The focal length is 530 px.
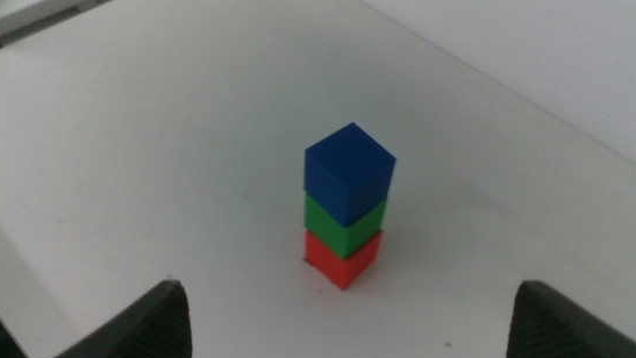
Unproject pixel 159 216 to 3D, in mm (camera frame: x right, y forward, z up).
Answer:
(-160, 534, -38)

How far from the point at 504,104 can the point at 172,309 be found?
62.6 centimetres

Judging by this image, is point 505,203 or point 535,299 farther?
point 505,203

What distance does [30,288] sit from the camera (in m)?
0.48

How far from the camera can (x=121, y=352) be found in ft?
0.28

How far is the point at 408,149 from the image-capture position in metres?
0.60

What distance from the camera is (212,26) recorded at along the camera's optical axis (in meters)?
0.71

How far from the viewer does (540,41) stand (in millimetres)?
624

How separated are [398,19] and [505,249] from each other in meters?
0.38

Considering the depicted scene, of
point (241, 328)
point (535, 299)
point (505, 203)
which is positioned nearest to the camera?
point (535, 299)

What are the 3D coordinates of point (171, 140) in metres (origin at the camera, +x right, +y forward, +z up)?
(-0.165, 0.594, 0.044)

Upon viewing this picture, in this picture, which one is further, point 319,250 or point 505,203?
point 505,203

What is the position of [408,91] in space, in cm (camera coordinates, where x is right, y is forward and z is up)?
(11.4, 66.2, 11.0)

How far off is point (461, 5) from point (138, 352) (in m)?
0.67

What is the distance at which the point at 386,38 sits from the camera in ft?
2.35

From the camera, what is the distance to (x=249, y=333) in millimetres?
464

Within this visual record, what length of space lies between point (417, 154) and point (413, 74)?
13.2 cm

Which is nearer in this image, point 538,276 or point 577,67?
point 538,276

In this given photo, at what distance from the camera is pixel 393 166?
0.40 meters

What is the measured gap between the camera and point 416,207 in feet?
1.83

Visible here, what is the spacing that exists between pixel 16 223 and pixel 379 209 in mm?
359

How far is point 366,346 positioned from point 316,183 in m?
0.16

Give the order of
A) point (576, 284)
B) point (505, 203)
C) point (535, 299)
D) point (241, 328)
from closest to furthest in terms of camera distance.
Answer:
point (535, 299) → point (241, 328) → point (576, 284) → point (505, 203)
